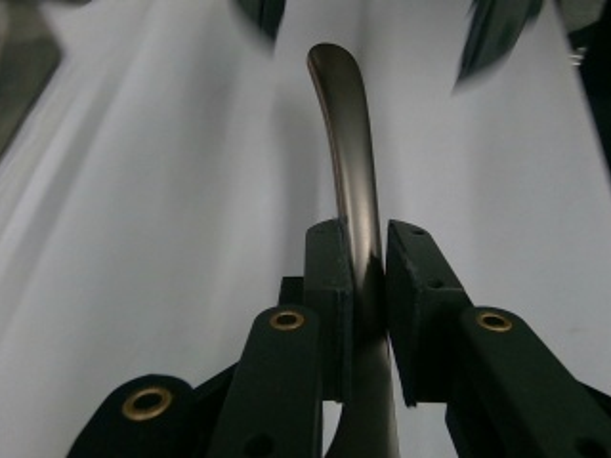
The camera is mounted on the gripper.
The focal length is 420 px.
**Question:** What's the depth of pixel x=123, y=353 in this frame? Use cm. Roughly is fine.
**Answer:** approximately 14 cm

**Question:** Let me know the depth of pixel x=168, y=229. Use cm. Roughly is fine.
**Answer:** approximately 16 cm

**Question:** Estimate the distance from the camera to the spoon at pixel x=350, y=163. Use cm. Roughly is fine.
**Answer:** approximately 11 cm

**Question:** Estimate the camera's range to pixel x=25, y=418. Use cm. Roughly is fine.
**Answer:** approximately 13 cm

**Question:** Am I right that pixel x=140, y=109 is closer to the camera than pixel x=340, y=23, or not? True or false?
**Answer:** true

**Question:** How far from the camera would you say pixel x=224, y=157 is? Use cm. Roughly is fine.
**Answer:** approximately 18 cm

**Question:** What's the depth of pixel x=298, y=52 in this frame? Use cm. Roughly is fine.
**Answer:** approximately 21 cm

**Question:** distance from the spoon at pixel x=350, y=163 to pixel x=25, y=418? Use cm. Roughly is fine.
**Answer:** approximately 13 cm

